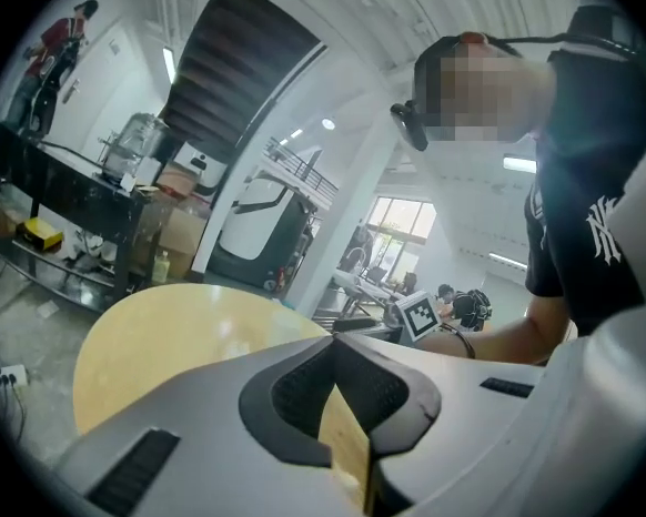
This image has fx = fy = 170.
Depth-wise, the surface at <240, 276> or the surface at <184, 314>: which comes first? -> The surface at <184, 314>.
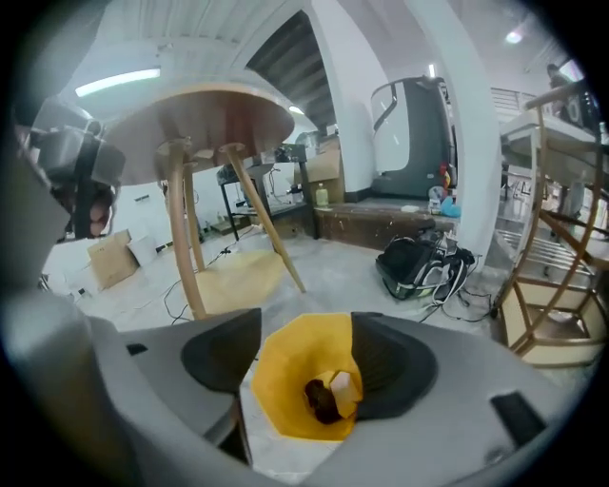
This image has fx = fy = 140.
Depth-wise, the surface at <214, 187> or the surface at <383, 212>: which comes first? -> The surface at <383, 212>.
